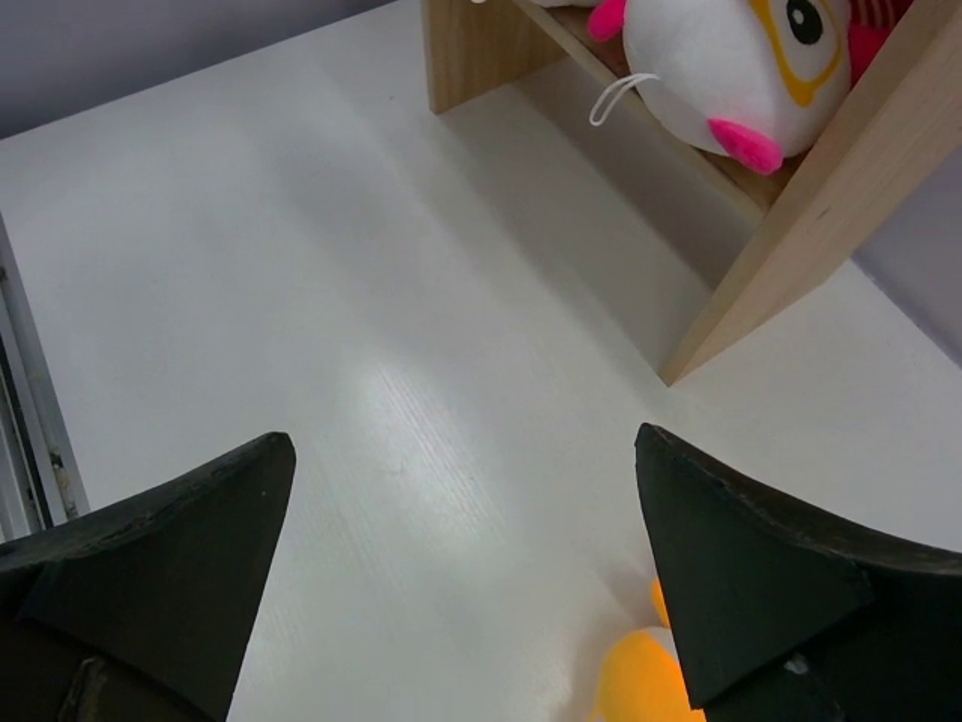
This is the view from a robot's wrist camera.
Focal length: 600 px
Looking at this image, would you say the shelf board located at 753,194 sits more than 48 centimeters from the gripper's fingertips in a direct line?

No

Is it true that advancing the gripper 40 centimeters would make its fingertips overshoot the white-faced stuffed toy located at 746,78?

Yes

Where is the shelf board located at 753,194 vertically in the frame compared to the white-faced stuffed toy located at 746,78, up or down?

Down

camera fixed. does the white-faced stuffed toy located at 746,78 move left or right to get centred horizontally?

Left

